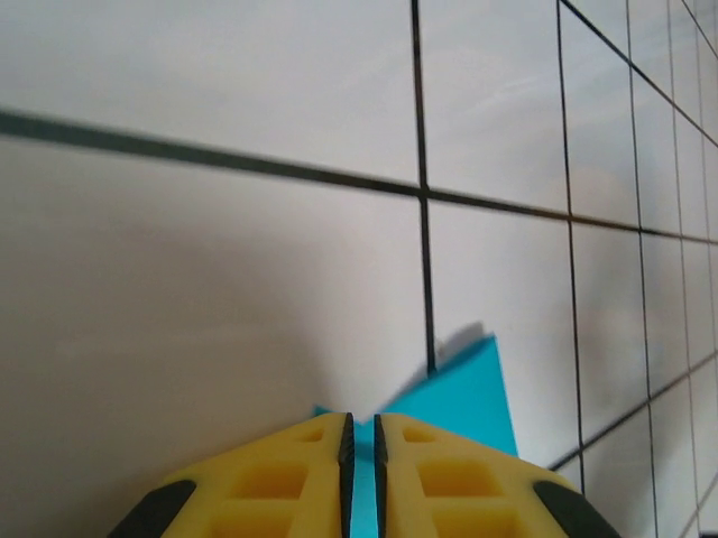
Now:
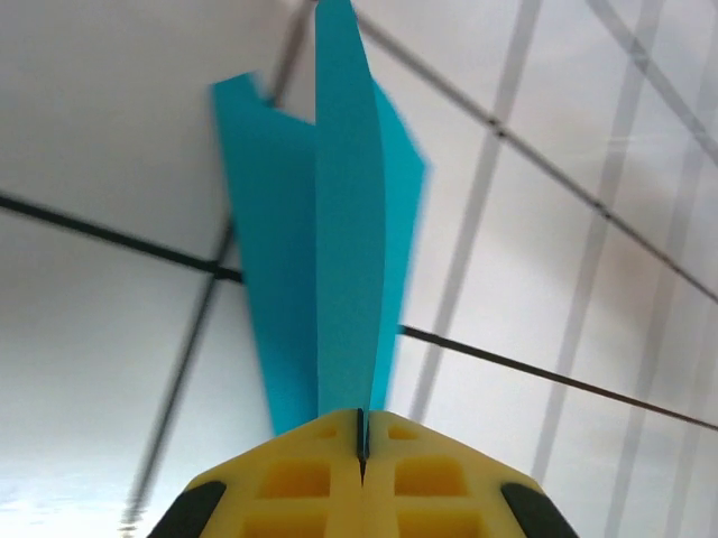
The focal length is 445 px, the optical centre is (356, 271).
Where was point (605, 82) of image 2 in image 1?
[617, 108]
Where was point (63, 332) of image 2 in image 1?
out of view
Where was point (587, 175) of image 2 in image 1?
[625, 207]
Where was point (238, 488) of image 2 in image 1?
on the gripper
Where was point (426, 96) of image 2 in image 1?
[524, 232]
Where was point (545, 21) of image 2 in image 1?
[573, 81]
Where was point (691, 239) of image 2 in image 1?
[686, 204]
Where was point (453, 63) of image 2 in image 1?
[531, 181]
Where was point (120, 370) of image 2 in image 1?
out of view
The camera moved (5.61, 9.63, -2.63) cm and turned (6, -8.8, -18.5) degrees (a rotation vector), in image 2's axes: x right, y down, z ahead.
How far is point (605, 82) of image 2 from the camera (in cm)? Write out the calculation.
Match in image 1: (617, 108)
Lens distortion: small
With the camera's turn undone = (617, 108) rotated by (-6, 8.8, 18.5) degrees = (746, 252)
Shift in y = 252 - 82 = 170 px
Pixels from centre = 252 - 271 = -19 px
Depth = (focal length * move down - pixels from centre * move ahead) / shift = (445 * 9.63 - (-19) * (-2.63)) / 170 = (4285.35 - 49.97) / 170 = 4235.38 / 170 = 24.9 cm
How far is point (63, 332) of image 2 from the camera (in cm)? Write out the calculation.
Match in image 1: out of view, so can't triangulate
Estimated depth ~ 11.6 cm
